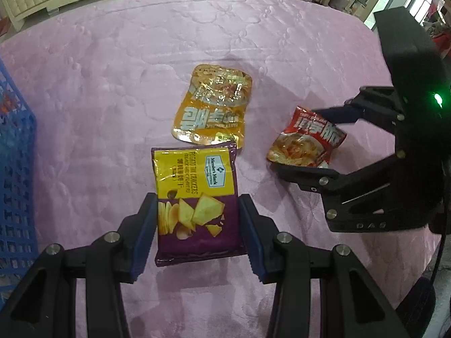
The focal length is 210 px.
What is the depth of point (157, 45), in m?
0.217
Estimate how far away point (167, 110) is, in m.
0.179
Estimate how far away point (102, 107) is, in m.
0.176
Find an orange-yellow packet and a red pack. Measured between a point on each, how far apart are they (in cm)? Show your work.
Orange-yellow packet: pixel (209, 116), depth ≈ 17.7 cm
Red pack: pixel (308, 142), depth ≈ 16.5 cm
Gap across the image ≈ 9.1 cm
Depth gap = 17.7 - 16.5 = 1.2 cm
Straight-line distance = √(gap across the image² + depth gap²) = √(9.1² + 1.2²) = 9.2 cm
